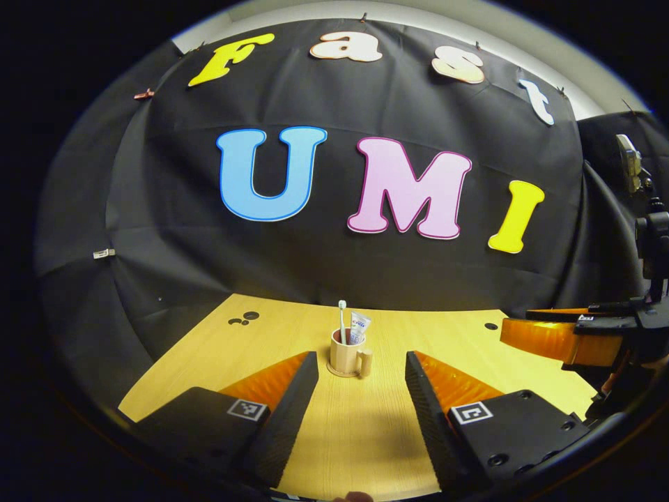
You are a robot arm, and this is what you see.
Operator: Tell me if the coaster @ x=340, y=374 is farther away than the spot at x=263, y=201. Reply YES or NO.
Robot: NO
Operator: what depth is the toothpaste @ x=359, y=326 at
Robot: 16.9 inches
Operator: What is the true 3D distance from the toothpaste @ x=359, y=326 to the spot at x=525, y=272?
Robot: 30.0 inches
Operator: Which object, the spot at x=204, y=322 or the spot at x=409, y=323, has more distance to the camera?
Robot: The spot at x=409, y=323
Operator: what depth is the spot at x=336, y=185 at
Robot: 23.3 inches
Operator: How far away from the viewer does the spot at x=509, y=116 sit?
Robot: 17.6 inches
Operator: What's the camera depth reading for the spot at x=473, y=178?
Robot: 22.2 inches
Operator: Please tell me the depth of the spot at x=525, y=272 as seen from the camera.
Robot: 25.9 inches
